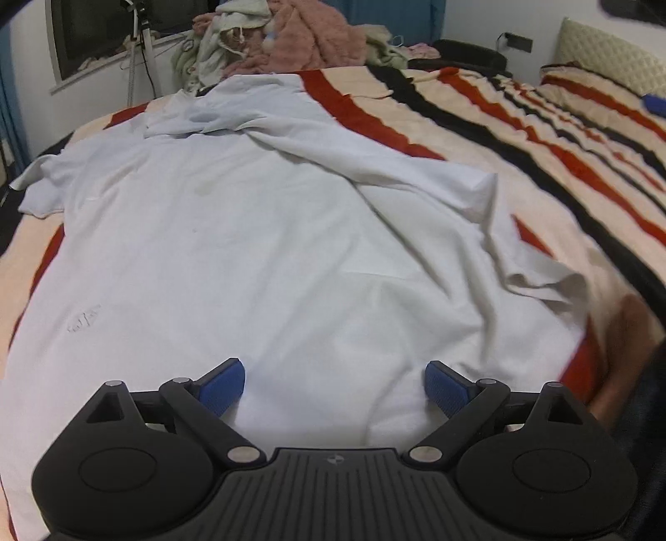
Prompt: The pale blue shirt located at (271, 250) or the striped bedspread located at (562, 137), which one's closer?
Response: the pale blue shirt

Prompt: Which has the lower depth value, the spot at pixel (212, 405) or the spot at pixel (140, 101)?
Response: the spot at pixel (212, 405)

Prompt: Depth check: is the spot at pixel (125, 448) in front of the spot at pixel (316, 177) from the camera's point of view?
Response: yep

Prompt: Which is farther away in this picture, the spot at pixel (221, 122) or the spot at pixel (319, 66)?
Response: the spot at pixel (319, 66)

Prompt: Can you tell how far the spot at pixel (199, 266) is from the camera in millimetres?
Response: 187 mm

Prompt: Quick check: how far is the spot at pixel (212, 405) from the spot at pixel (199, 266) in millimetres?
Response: 108 mm

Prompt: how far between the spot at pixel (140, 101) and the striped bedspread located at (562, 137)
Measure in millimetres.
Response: 1697 mm

